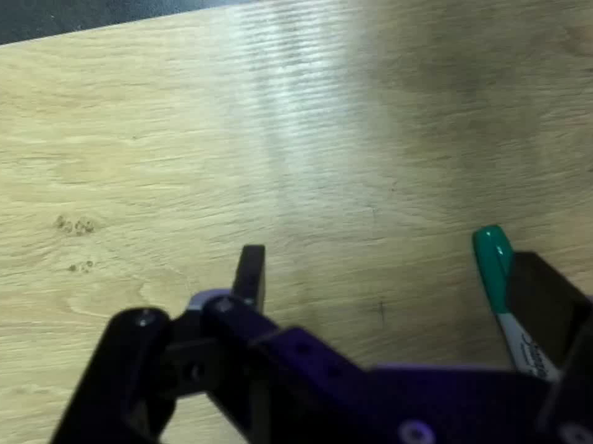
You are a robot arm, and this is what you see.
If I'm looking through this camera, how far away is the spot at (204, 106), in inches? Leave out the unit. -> 11
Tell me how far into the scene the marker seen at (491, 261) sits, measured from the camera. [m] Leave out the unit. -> 0.27
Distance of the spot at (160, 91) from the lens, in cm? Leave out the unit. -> 28
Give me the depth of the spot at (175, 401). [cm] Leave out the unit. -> 12
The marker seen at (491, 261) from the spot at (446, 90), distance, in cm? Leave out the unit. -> 11
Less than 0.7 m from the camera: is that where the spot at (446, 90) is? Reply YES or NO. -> YES
